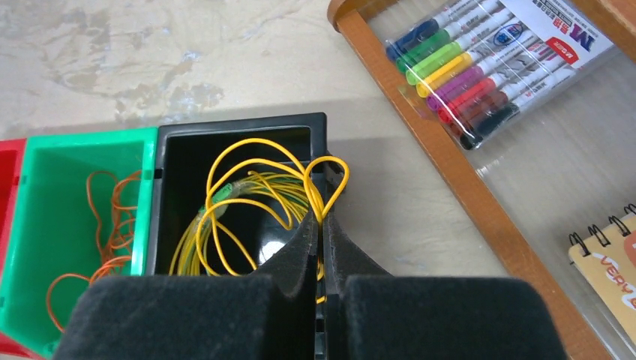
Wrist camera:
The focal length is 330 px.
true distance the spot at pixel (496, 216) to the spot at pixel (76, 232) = 334 mm.
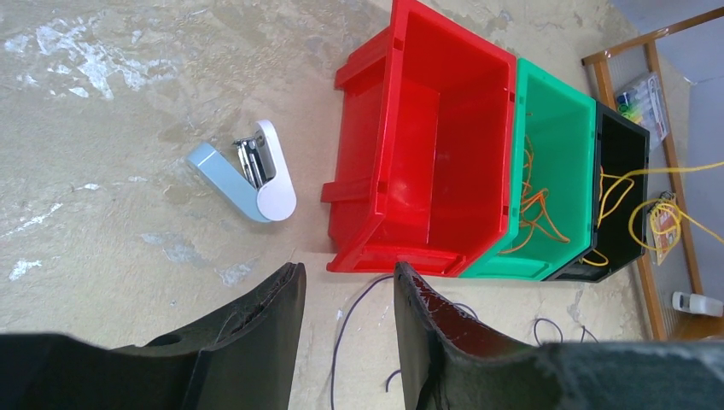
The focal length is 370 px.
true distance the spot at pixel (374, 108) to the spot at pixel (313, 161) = 62 mm.
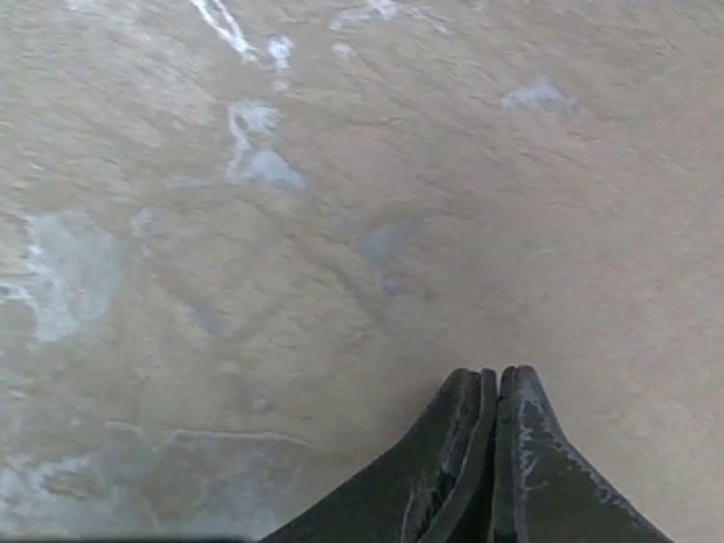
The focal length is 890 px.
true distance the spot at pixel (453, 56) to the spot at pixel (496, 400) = 62 mm.
